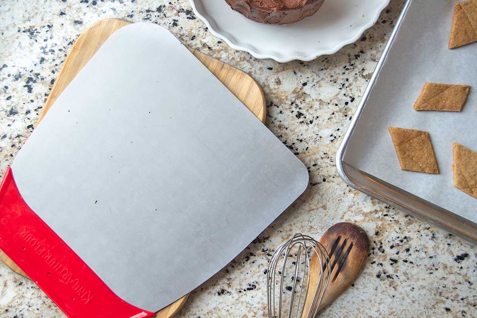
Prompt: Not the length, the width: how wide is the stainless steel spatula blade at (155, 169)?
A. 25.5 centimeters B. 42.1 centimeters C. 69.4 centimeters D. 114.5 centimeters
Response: A

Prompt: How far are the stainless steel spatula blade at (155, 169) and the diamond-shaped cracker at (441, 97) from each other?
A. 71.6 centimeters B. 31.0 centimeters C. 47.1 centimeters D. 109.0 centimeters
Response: B

